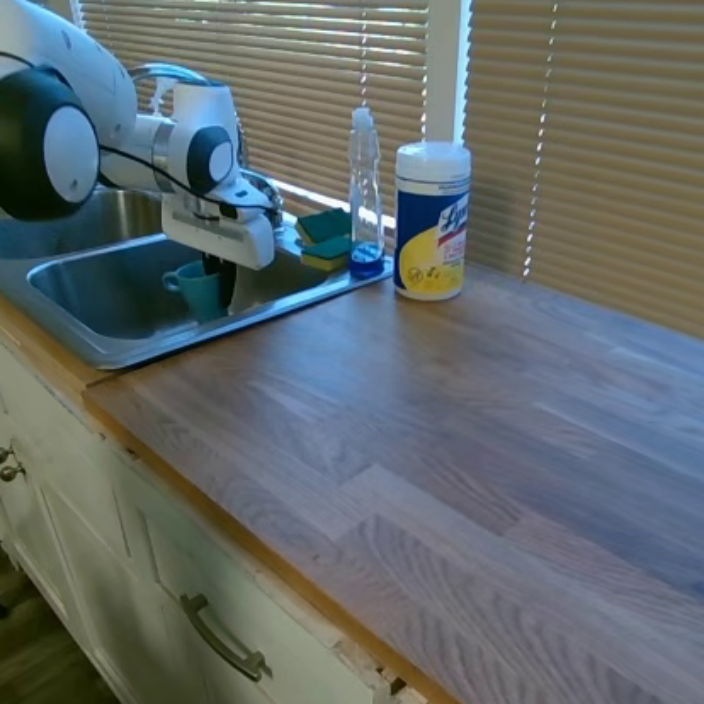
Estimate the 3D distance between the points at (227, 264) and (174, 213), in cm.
11.3
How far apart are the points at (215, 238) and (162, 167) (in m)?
0.188
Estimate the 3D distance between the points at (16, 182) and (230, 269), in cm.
60.1
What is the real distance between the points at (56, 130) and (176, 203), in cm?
57.6
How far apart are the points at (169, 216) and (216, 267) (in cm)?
10.7
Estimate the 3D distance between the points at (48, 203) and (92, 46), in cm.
19.4
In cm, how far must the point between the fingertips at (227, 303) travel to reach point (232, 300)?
1.1
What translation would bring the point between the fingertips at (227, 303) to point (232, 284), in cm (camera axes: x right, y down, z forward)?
1.4, -2.7, -2.7
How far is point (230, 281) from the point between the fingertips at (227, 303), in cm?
4.9
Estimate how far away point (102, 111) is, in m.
0.603
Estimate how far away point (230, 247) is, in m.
1.013
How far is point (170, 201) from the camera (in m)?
1.032
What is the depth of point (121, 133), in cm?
64.9
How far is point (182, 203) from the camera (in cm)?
102.0
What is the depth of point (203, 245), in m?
1.044
